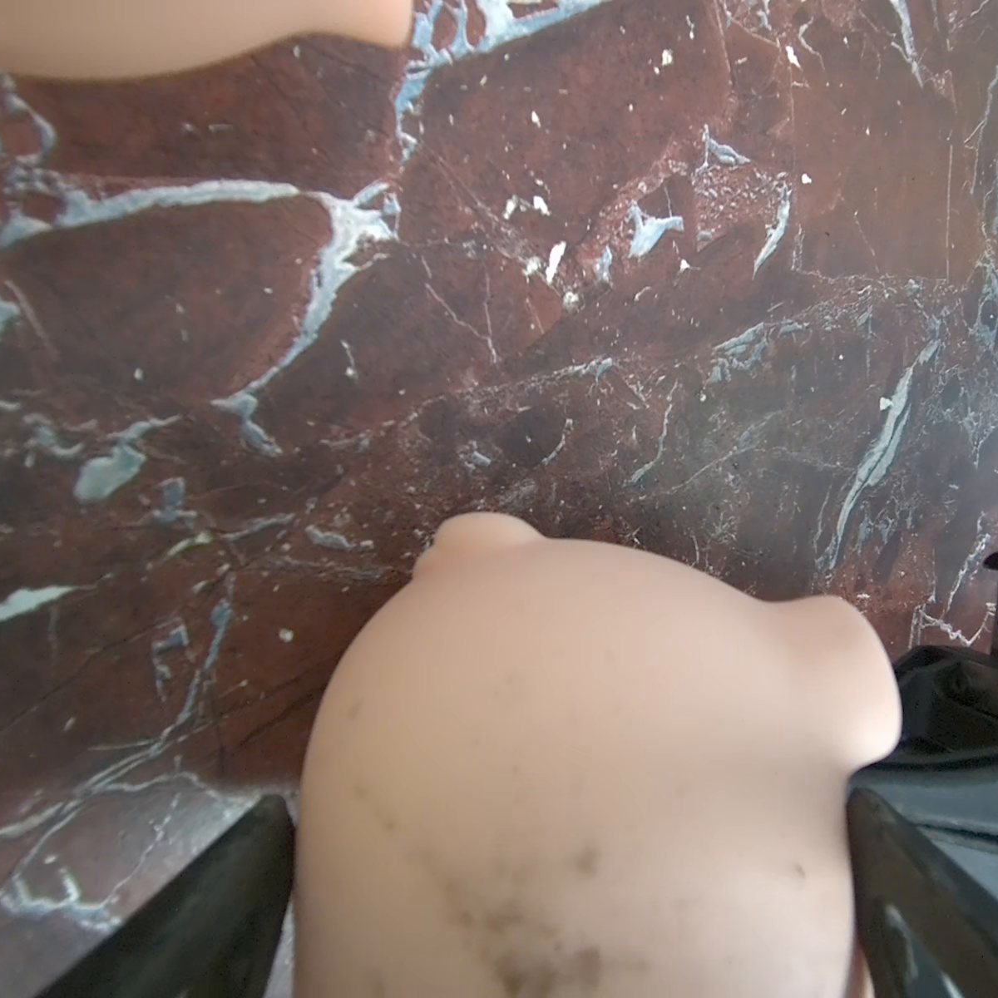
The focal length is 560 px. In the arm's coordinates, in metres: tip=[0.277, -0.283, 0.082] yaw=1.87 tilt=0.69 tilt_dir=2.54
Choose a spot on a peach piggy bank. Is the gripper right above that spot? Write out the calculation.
Peach piggy bank: pixel (595, 733)
Where the gripper would land: (563, 813)
Gap right in the image ≈ -0.005 m, after correcting for the viewing angle (in raw pixels, the point is right of the landing spot)
Gap up in the image ≈ 0.020 m
Image right, in the arm's axes = (cos(yaw), sin(yaw)) = (cos(1.87), sin(1.87)) = (-0.295, 0.956)
Image up, in the arm's axes = (-sin(yaw), cos(yaw)) = (-0.956, -0.295)
Move = gap right × image right + gap up × image up = -0.005 × (-0.295, 0.956) + 0.020 × (-0.956, -0.295) = (-0.018, -0.011) m
Target = tip + move = (0.277, -0.283) + (-0.018, -0.011) = (0.259, -0.294) m
Distance to move = √((-0.018)² + (-0.011)²) = 0.021 m
Lined up (within 0.02 m)? 0.021 ≥ 0.02, so no
